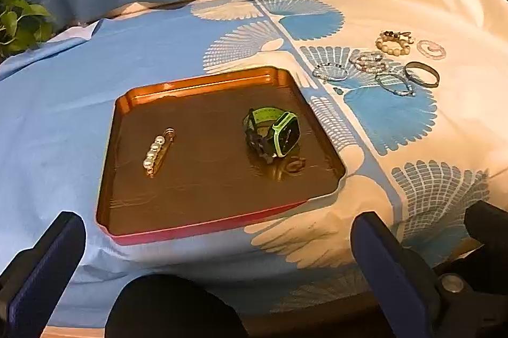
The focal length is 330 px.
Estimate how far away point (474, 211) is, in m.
0.110
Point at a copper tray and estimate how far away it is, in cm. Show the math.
Location: (135, 186)
Opposite edges: (103, 172), (326, 134)
Apparent span = √((326 - 103)² + (172 - 134)²) = 226 px
Real span ≈ 25.5 cm
Distance = focal length · real span / apparent span = 330 · 25.5 / 226 = 37.2 cm
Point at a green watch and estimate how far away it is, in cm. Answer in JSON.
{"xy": [275, 134], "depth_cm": 32.9}
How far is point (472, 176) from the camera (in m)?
0.280
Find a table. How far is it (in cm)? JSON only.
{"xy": [69, 105], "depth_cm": 49.9}
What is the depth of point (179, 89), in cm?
48.2
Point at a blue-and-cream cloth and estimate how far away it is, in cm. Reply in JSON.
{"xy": [7, 143], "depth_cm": 43.6}
